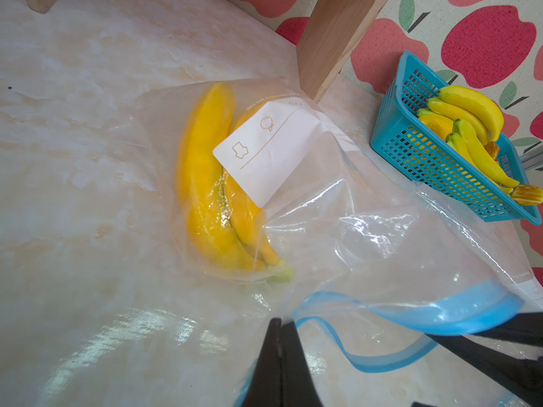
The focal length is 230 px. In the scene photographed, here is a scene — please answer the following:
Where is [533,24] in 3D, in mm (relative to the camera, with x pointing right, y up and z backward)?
(538, 343, -436)

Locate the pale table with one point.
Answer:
[48, 176]

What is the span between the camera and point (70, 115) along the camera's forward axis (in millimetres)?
252

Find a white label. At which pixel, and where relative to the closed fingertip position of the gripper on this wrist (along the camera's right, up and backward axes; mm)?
(270, 152), offset (-5, 83, -65)

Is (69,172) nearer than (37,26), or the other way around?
(69,172)

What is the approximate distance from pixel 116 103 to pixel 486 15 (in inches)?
27.37

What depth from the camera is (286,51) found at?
1.600ft

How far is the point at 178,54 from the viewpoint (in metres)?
0.354

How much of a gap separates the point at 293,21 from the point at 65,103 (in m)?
0.474

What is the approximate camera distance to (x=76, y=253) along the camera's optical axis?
20.5cm

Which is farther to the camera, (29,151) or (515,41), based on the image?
(515,41)

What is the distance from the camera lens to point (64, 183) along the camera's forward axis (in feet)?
0.733

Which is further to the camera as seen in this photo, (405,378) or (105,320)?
(405,378)

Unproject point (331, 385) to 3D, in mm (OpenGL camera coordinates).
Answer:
(64, -179, -240)

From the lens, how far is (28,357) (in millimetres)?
171

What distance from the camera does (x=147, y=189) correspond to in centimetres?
25.1

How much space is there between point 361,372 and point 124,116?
1.286 feet

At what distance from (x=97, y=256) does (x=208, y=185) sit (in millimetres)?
132

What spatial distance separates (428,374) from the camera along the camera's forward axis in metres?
0.290
